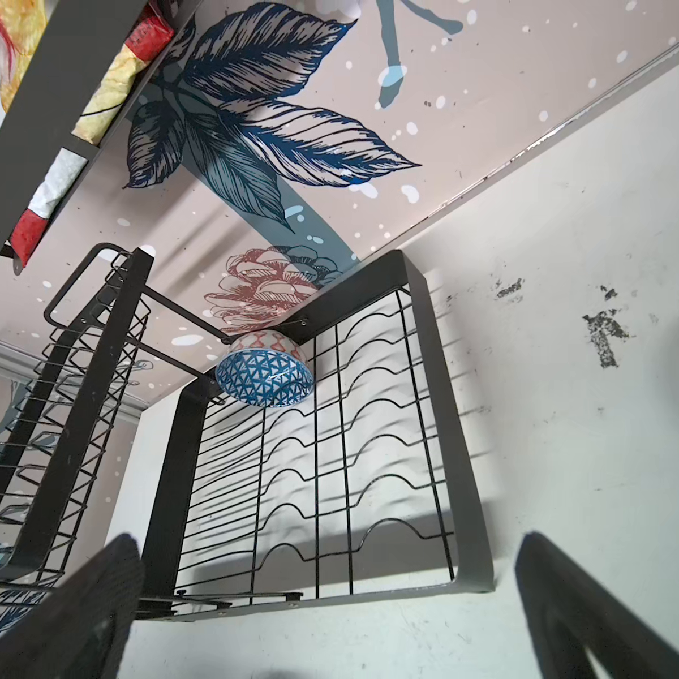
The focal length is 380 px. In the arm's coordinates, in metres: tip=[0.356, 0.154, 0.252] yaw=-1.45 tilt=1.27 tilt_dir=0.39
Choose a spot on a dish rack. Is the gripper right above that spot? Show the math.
Dish rack: at (311, 501)
Spot straight below the gripper: (574, 624)
Error right in the image ≈ -0.202 m
Error up in the image ≈ 0.107 m
Image right, in the arm's axes = (cos(yaw), sin(yaw)) = (cos(-1.45), sin(-1.45)) = (0.121, -0.993)
Image up, in the arm's axes = (-sin(yaw), cos(yaw)) = (0.993, 0.121)
Move = error right · image right + error up · image up = -0.202 · (0.121, -0.993) + 0.107 · (0.993, 0.121) = (0.082, 0.214) m
Goal = tip + move = (0.356, 0.154) + (0.082, 0.214) = (0.438, 0.368) m
Length of the move = √(0.082² + 0.214²) = 0.229 m
Lined up (within 0.02 m)? 0.229 ≥ 0.02, so no
